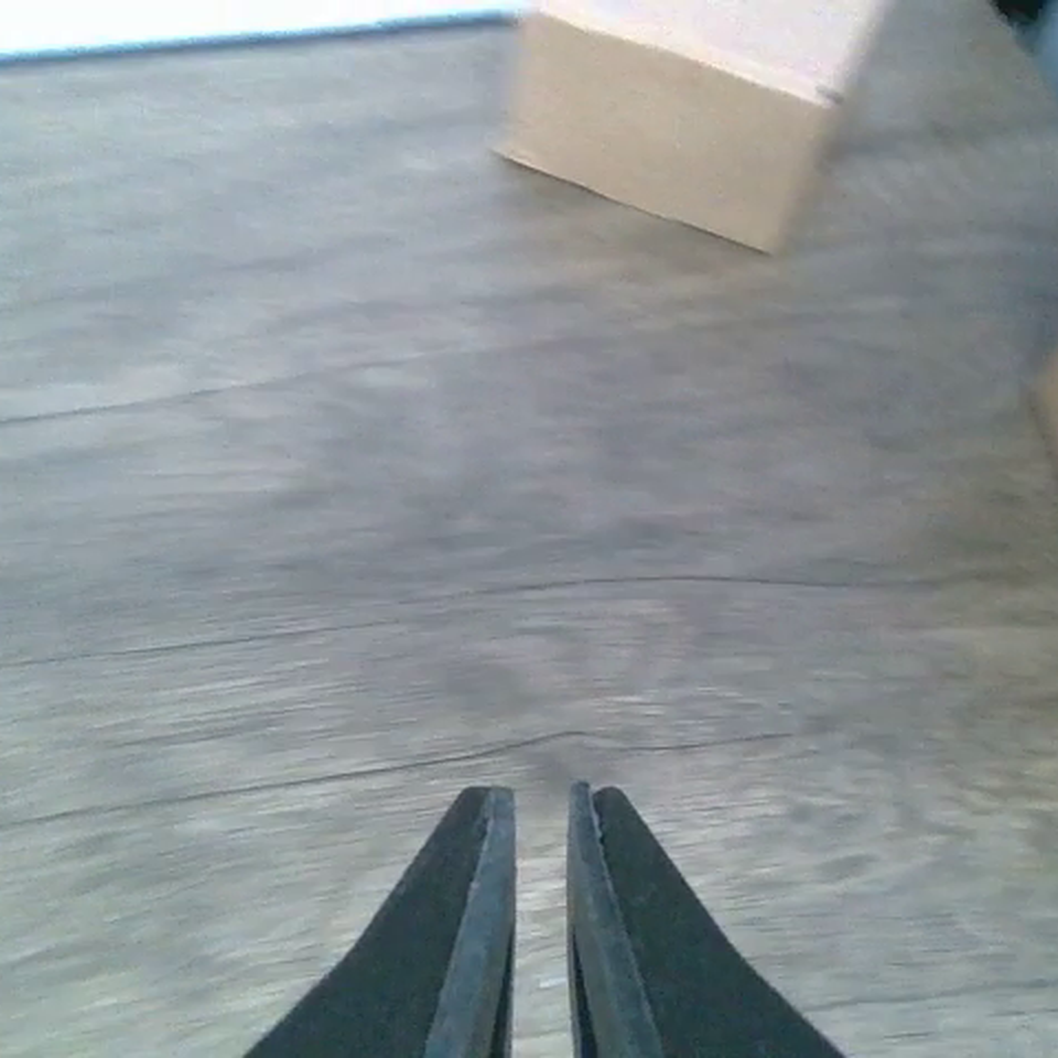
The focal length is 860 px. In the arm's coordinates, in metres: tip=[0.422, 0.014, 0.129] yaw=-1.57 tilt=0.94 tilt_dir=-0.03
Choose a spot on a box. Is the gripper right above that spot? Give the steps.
Box: at (691, 111)
Going straight down, the gripper lands at: (515, 924)
Error right in the image ≈ 0.050 m
Error up in the image ≈ 0.223 m
Image right, in the arm's axes = (cos(yaw), sin(yaw)) = (cos(-1.57), sin(-1.57)) = (0.001, -1.000)
Image up, in the arm's axes = (-sin(yaw), cos(yaw)) = (1.000, 0.001)
Move = error right · image right + error up · image up = 0.050 · (0.001, -1.000) + 0.223 · (1.000, 0.001) = (0.223, -0.050) m
Target = tip + move = (0.422, 0.014) + (0.223, -0.050) = (0.645, -0.036) m
Distance to move = √(0.223² + (-0.050)²) = 0.229 m
Lined up (within 0.02 m)? 0.229 ≥ 0.02, so no
